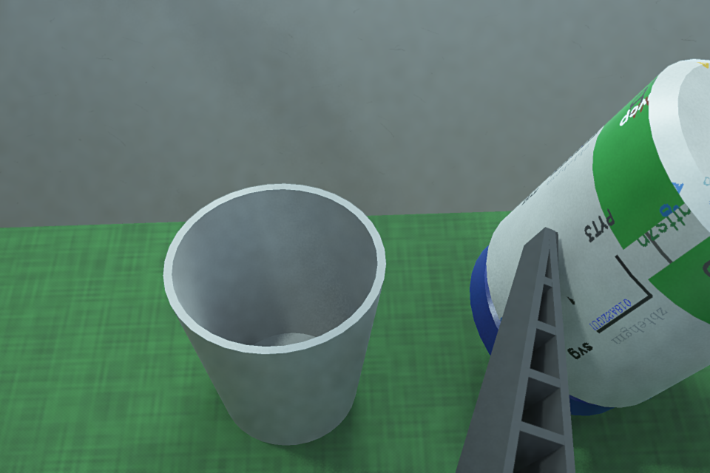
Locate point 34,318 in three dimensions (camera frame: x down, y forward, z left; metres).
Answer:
(0.037, 0.437, 0.145)

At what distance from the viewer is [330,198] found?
1.217ft

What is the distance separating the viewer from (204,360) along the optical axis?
1.156ft

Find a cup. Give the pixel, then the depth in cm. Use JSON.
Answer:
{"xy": [279, 296], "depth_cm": 41.0}

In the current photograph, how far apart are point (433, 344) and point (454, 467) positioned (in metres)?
0.06

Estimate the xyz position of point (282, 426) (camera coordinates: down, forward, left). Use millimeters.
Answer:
(73, 375, 28)

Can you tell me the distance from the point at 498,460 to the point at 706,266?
0.287 feet

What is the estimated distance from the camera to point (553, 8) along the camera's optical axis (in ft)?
2.26

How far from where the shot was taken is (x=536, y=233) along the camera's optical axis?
0.34 meters

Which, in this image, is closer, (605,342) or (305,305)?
(605,342)

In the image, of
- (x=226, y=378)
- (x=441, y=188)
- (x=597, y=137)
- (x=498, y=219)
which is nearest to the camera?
(x=597, y=137)

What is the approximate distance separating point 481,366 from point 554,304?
12.0 centimetres

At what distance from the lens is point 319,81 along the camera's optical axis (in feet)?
2.40

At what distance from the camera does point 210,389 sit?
410 mm

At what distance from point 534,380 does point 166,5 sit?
19.01 inches

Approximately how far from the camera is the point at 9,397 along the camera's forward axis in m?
0.41

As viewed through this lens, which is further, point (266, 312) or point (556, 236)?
point (266, 312)

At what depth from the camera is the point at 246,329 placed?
0.41 meters
